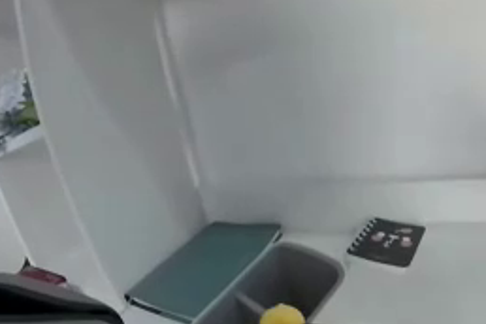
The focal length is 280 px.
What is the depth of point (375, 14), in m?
0.34
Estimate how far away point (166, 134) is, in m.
0.45
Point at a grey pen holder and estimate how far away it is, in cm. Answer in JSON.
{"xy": [285, 277], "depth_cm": 28.4}
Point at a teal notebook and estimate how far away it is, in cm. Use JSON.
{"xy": [204, 270], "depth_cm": 38.9}
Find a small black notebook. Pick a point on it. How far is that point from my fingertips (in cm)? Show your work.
Where the fingertips would meet: pixel (263, 322), depth: about 10.7 cm
Small black notebook: pixel (387, 243), depth: about 35.4 cm
Ahead = object depth - fingertip depth = 35.4 - 10.7 = 24.7 cm
Right of the fingertips: about 14.4 cm
Down from the fingertips: about 1.9 cm
Straight-line distance = sqrt(ahead^2 + right^2 + down^2) = sqrt(24.7^2 + 14.4^2 + 1.9^2) = 28.7 cm
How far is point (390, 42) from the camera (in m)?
0.35
